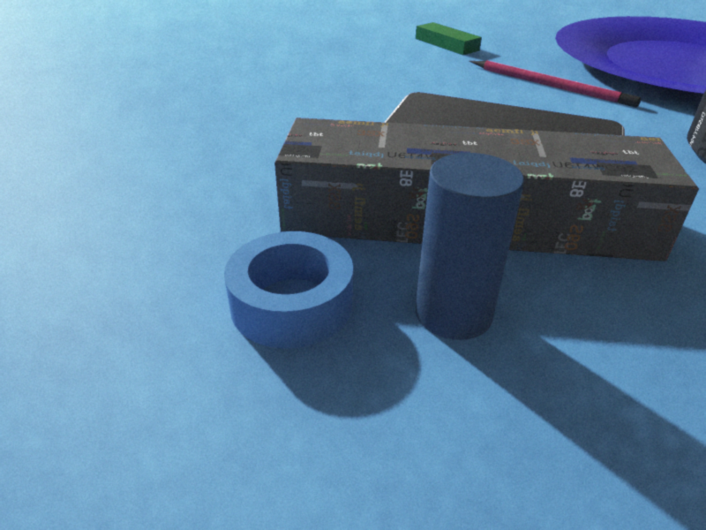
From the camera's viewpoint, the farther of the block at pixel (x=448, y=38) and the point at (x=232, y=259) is the block at pixel (x=448, y=38).
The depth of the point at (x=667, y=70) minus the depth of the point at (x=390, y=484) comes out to two hundred eighty-four millimetres.
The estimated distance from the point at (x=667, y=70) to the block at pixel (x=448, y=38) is one hundred eighty-one millimetres.
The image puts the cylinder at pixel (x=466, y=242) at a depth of one hundred eighty-four millimetres.
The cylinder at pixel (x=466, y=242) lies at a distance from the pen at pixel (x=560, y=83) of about two hundred ninety-four millimetres.
